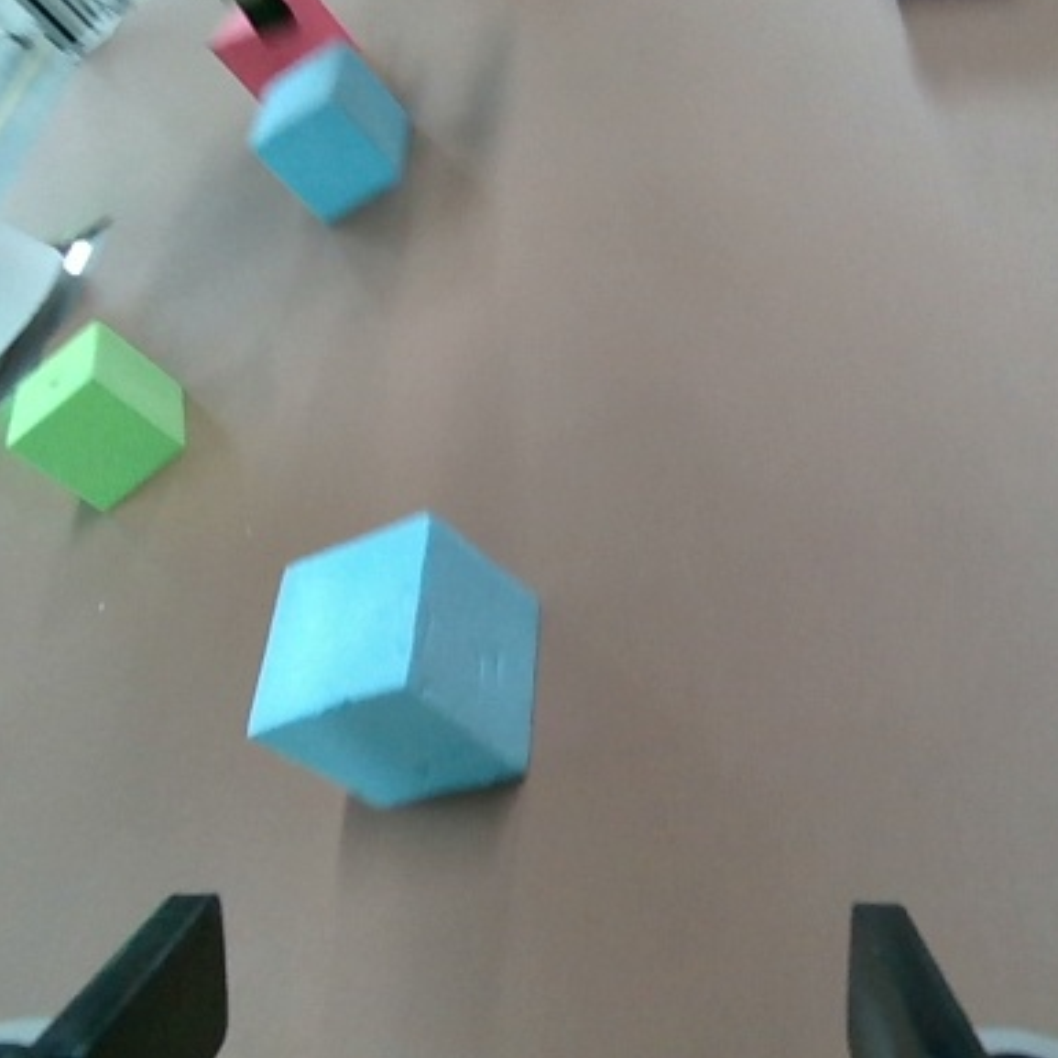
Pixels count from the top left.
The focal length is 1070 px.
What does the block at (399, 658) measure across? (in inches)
3.2 in
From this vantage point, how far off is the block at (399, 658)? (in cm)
28.8 cm
